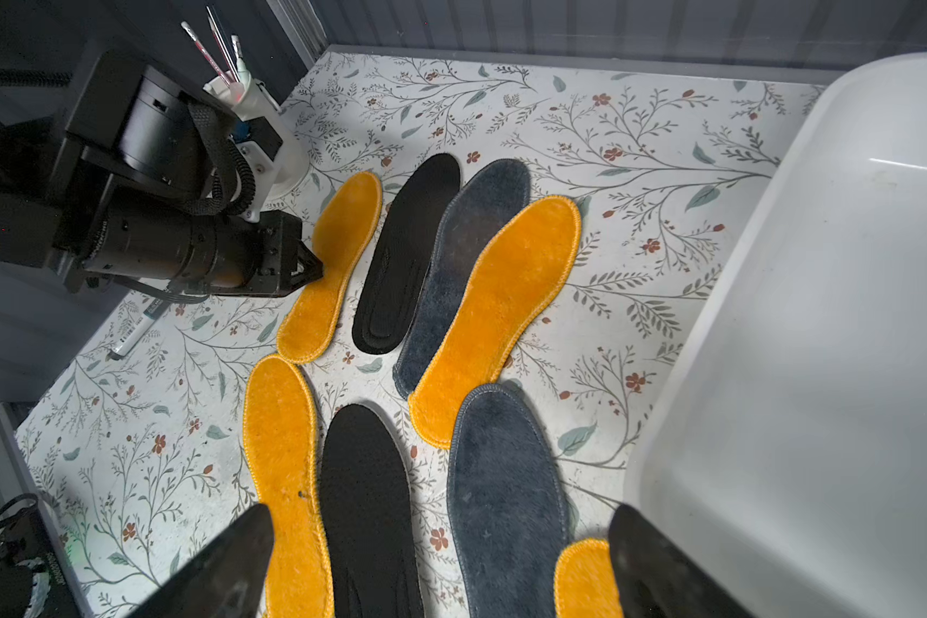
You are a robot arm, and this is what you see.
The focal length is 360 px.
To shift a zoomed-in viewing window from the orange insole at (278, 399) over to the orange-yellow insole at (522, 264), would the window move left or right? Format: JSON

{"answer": "right"}

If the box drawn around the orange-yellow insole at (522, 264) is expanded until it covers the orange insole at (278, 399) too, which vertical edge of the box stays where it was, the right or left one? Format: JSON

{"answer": "right"}

